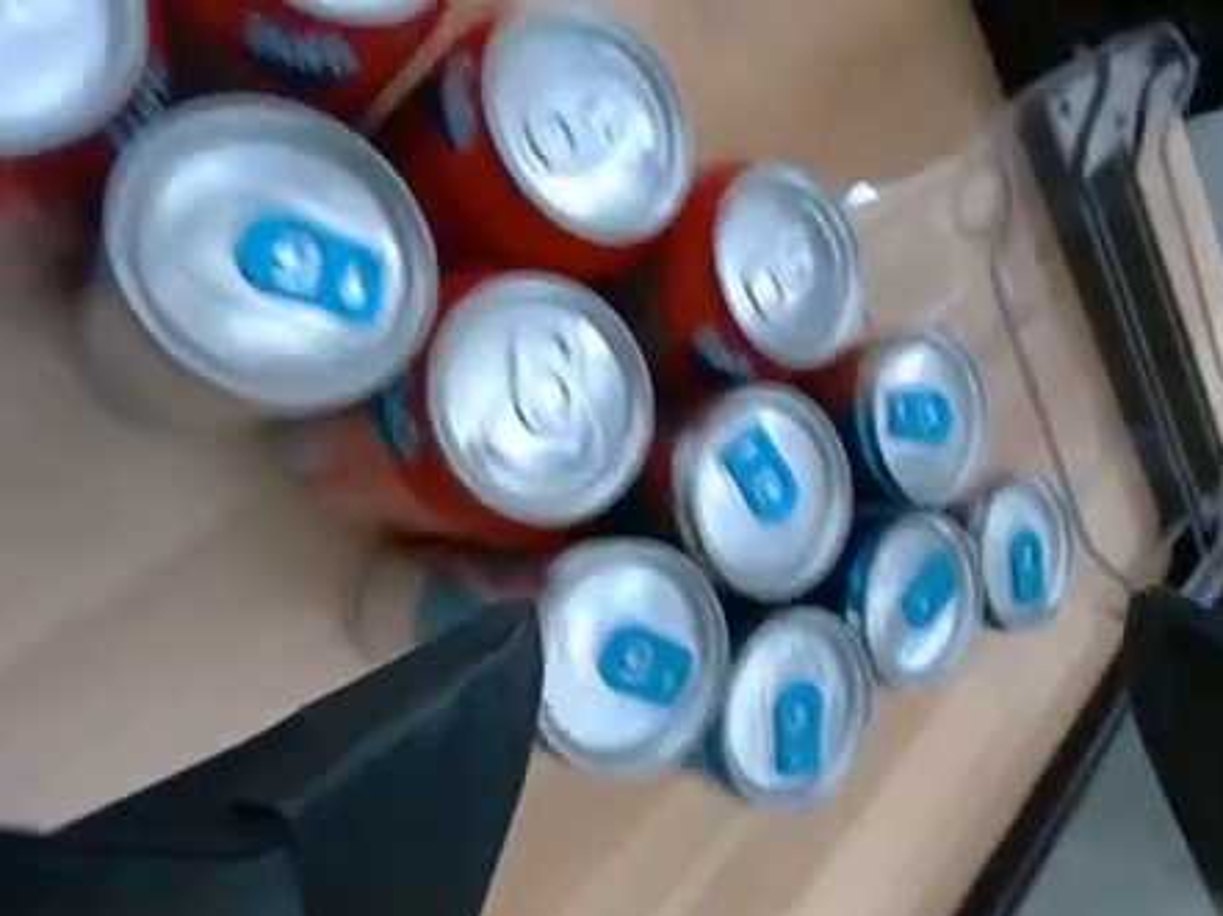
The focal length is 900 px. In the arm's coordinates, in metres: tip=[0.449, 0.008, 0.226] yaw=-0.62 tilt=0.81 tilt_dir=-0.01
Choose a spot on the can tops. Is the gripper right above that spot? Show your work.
Can tops: at (748, 482)
Where the gripper would land: (305, 595)
Offset right in the image ≈ 0.070 m
Offset up in the image ≈ 0.031 m
Image right, in the arm's axes = (cos(yaw), sin(yaw)) = (cos(-0.62), sin(-0.62)) = (0.814, -0.581)
Image up, in the arm's axes = (-sin(yaw), cos(yaw)) = (0.581, 0.814)
Move = offset right × image right + offset up × image up = 0.070 × (0.814, -0.581) + 0.031 × (0.581, 0.814) = (0.075, -0.015) m
Goal = tip + move = (0.449, 0.008) + (0.075, -0.015) = (0.524, -0.007) m
Length of the move = √(0.075² + (-0.015)²) = 0.076 m
Lined up (within 0.02 m)? 0.076 ≥ 0.02, so no
